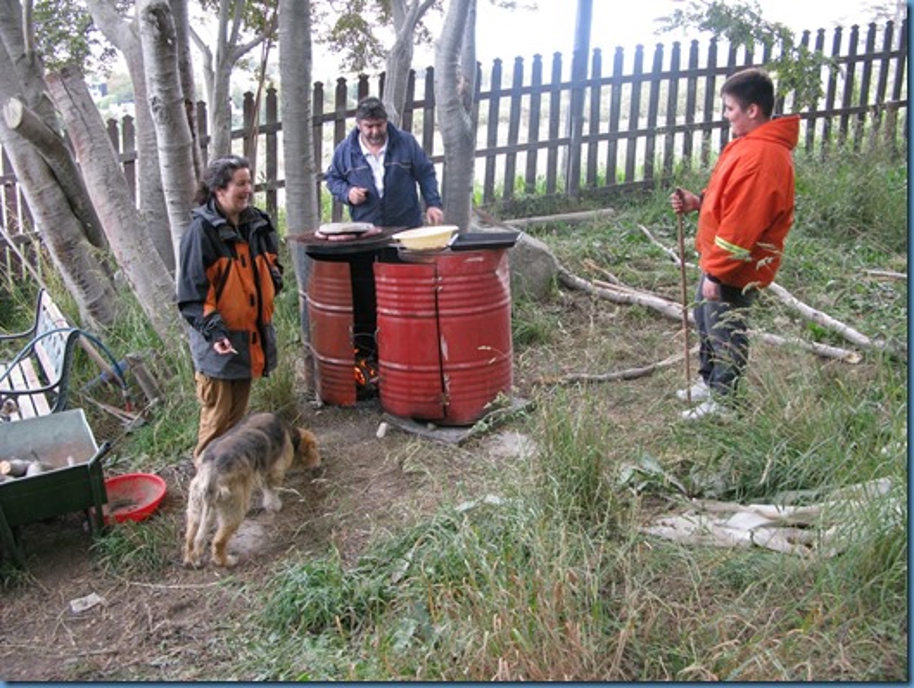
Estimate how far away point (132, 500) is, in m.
4.988
